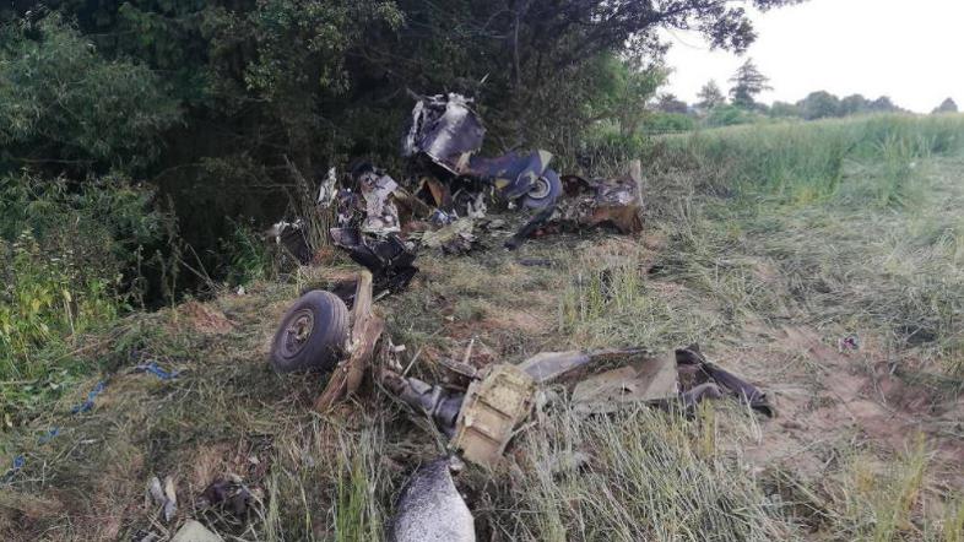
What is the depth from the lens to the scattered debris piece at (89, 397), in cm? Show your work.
Edges: (73, 413), (105, 382)
Physical size parallel to the image plane ≈ 23.5 cm
Size in the image = √((105 - 73)² + (413 - 382)²) = 45 px
Focal length ≈ 640 px
Depth = focal length × physical size / size in the image = 640 × 23.5 / 45 = 334.2 cm
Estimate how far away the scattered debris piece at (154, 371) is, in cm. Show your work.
Edges: (139, 364), (175, 378)
Physical size parallel to the image plane ≈ 21.2 cm
Size in the image = √((175 - 139)² + (378 - 364)²) = 39 px
Depth = focal length × physical size / size in the image = 640 × 21.2 / 39 = 347.9 cm
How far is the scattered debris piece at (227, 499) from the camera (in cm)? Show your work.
Edges: (209, 483), (255, 511)
Physical size parallel to the image plane ≈ 21.9 cm
Size in the image = √((255 - 209)² + (511 - 483)²) = 54 px
Depth = focal length × physical size / size in the image = 640 × 21.9 / 54 = 259.6 cm
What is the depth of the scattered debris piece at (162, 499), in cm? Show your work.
Edges: (160, 477), (166, 522)
Physical size parallel to the image plane ≈ 18.5 cm
Size in the image = √((166 - 160)² + (522 - 477)²) = 45 px
Depth = focal length × physical size / size in the image = 640 × 18.5 / 45 = 263.1 cm
